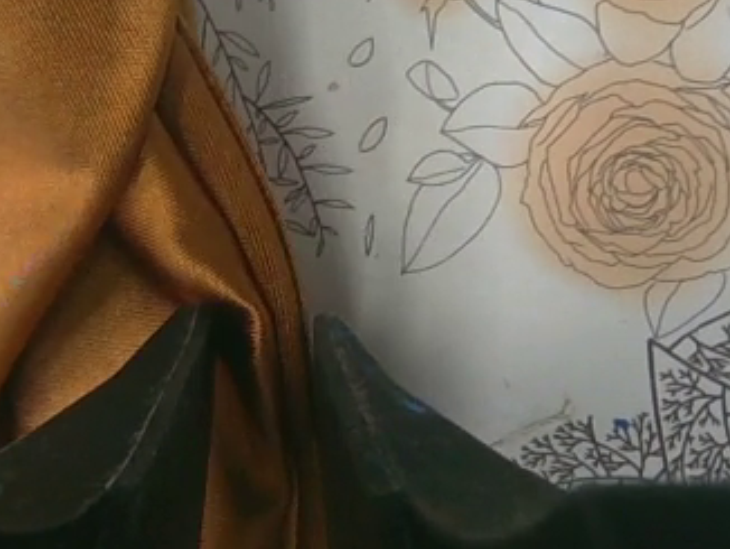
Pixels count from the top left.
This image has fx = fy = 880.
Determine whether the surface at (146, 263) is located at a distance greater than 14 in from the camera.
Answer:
no
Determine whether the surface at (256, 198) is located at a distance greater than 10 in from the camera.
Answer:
no
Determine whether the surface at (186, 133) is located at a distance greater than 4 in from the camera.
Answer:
yes
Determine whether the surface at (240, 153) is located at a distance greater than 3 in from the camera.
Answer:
yes
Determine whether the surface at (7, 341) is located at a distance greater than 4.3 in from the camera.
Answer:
yes
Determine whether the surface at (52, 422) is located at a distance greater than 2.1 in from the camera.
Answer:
yes
